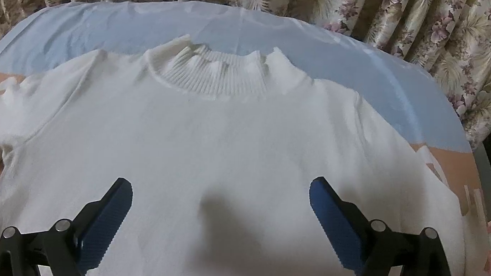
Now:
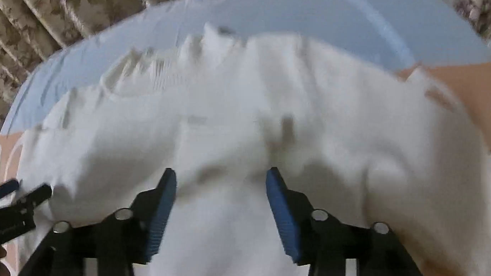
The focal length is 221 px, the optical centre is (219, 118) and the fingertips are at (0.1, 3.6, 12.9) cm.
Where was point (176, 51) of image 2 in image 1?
[242, 60]
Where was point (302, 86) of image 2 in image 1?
[357, 135]
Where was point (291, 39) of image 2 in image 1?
[352, 93]
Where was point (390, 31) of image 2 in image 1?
[409, 110]
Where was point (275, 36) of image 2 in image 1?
[334, 83]
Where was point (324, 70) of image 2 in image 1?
[369, 127]
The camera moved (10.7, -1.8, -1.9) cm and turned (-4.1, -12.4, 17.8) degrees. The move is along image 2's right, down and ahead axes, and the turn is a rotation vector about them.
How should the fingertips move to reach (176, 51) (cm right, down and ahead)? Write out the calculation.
In image 1: (242, 60)
Lens distortion: small
With the camera's turn undone = (242, 60) rotated by (4.1, 12.4, -17.8) degrees = (270, 28)
Shift in x = 270 - 176 = 94 px
Pixels from centre = 270 - 219 = 51 px
Depth = (focal length * move right - pixels from centre * move ahead) / shift = (221 * 10.7 - 51 * (-1.9)) / 94 = (2364.7 - (-96.9)) / 94 = 2461.6 / 94 = 26.2 cm
Right of the camera ≈ -5.3 cm
Down from the camera ≈ -8.4 cm
Offset = (right, down, depth) - fingertips = (-5.3, -8.4, 26.2) - (0.1, 3.6, 12.9) = (-5.4, -12.0, 13.3) cm
Would the fingertips close on that exact spot? no
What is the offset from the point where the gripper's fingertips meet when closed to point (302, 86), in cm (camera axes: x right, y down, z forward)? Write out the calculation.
In image 1: (357, 135)
Lens distortion: too large to triangulate
Depth ≈ 17.9 cm
Right of the camera ≈ 7.2 cm
Down from the camera ≈ -2.8 cm
Offset = (right, down, depth) - fingertips = (7.2, -2.8, 17.9) - (0.1, 3.6, 12.9) = (7.1, -6.4, 5.0) cm
Would the fingertips close on that exact spot? no
